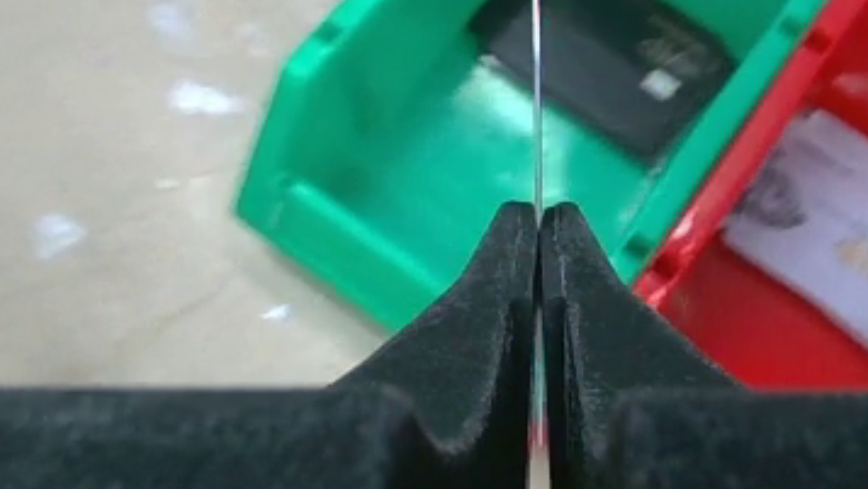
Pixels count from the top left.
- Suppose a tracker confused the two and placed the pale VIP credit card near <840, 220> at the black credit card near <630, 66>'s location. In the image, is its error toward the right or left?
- left
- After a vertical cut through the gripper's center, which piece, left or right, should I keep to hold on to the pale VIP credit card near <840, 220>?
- right
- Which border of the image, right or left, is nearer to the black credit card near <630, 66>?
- right
